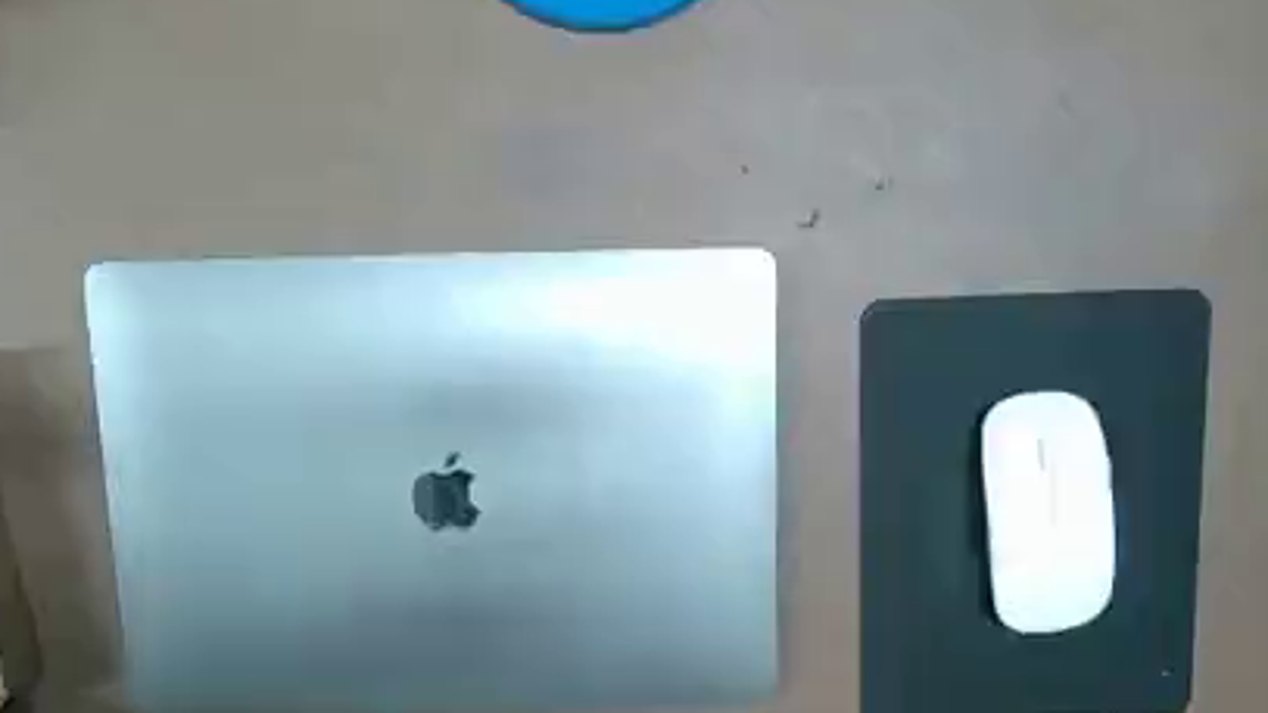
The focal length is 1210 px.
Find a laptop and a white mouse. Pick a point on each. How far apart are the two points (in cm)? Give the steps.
Laptop: pixel (412, 481), depth ≈ 55.3 cm
White mouse: pixel (1048, 493), depth ≈ 54.3 cm
Difference across the image ≈ 28.8 cm
Depth difference = 55.3 − 54.3 = 1.0 cm
Straight-line distance = √(difference across the image² + depth difference²) = √(28.8² + 1.0²) = 28.8 cm
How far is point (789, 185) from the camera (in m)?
0.535
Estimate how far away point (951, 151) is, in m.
0.534
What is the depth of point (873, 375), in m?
0.554
